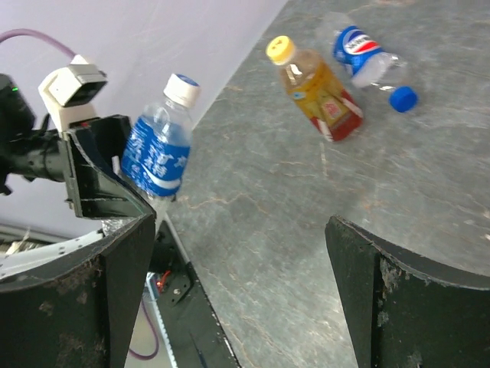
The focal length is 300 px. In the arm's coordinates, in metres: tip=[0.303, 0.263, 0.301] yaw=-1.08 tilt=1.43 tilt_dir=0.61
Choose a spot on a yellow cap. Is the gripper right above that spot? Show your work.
Yellow cap: pixel (281, 47)
Spot straight below the gripper: (396, 290)
Error right in the image ~ -0.017 m
Error up in the image ~ 0.250 m
Image right, in the arm's axes = (cos(yaw), sin(yaw)) = (cos(-1.08), sin(-1.08)) = (0.471, -0.882)
Image up, in the arm's axes = (-sin(yaw), cos(yaw)) = (0.882, 0.471)
Move = error right * image right + error up * image up = -0.017 * (0.471, -0.882) + 0.250 * (0.882, 0.471) = (0.212, 0.133) m
Goal = tip + move = (0.303, 0.263) + (0.212, 0.133) = (0.515, 0.396) m
Distance to move = sqrt(0.212**2 + 0.133**2) = 0.250 m
Lined up (within 0.02 m)? 0.250 >= 0.02, so no
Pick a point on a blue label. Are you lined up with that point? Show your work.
Blue label: pixel (154, 164)
Spot straight below the gripper: (396, 290)
Error right in the image ~ -0.144 m
Error up in the image ~ 0.111 m
Image right, in the arm's axes = (cos(yaw), sin(yaw)) = (cos(-1.08), sin(-1.08)) = (0.471, -0.882)
Image up, in the arm's axes = (-sin(yaw), cos(yaw)) = (0.882, 0.471)
Move = error right * image right + error up * image up = -0.144 * (0.471, -0.882) + 0.111 * (0.882, 0.471) = (0.030, 0.179) m
Goal = tip + move = (0.303, 0.263) + (0.030, 0.179) = (0.333, 0.442) m
Distance to move = sqrt(0.030**2 + 0.179**2) = 0.181 m
Lined up (within 0.02 m)? 0.181 >= 0.02, so no
